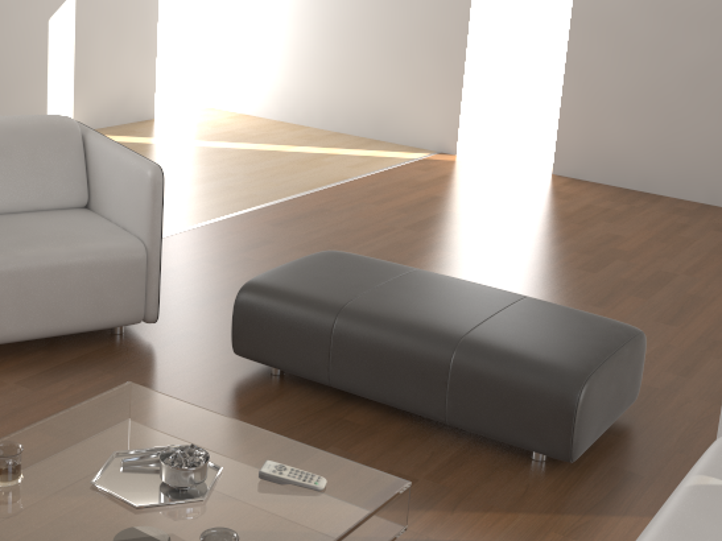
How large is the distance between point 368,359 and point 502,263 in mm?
1987

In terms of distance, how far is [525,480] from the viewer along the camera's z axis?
11.7ft

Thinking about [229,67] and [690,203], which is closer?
[690,203]

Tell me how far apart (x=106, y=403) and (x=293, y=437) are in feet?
2.49

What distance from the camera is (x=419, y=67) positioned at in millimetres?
8002

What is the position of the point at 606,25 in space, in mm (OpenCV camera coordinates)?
(1539, -1533, 7256)

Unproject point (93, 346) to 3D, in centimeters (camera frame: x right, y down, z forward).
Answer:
(-98, 27, 428)

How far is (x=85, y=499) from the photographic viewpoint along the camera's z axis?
2661 millimetres

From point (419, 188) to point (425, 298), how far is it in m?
3.08

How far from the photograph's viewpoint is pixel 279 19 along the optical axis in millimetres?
8507

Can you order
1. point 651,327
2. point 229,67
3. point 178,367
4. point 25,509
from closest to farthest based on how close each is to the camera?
point 25,509, point 178,367, point 651,327, point 229,67

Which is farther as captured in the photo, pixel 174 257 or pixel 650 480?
pixel 174 257

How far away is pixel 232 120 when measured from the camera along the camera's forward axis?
8.57 m

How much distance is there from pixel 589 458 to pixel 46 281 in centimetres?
192

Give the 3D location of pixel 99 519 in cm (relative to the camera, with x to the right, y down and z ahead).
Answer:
(-57, 54, 259)

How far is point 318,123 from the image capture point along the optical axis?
8.53 metres

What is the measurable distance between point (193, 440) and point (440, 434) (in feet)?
3.55

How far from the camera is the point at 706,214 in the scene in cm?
694

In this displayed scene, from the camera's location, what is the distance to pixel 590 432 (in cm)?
363

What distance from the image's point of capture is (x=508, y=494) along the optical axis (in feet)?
11.4

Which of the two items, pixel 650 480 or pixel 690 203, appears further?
pixel 690 203

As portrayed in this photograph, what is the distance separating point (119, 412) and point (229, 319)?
1568 mm

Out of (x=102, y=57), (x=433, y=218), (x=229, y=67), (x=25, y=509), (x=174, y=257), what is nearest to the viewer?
(x=25, y=509)
